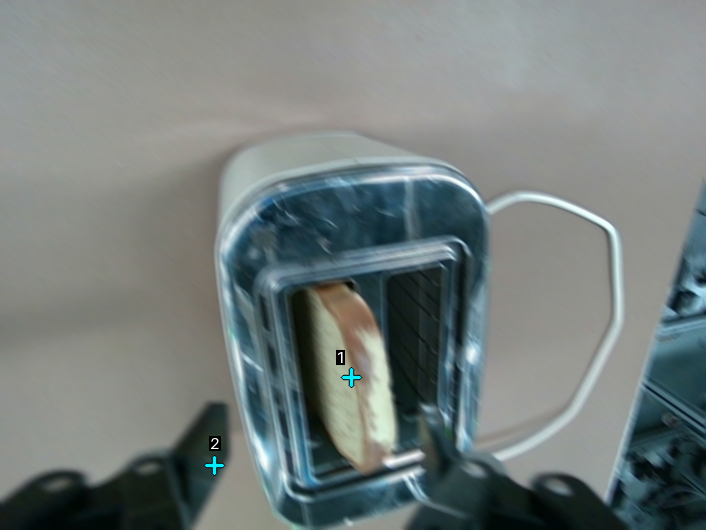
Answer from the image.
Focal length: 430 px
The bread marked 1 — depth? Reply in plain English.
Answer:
The bread marked 1 is at a depth of 217 millimetres.
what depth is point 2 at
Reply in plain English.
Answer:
The z-distance from the camera to point 2 is 137 millimetres.
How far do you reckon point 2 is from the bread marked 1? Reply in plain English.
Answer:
Going straight from point 2 to the bread marked 1 covers 91 millimetres.
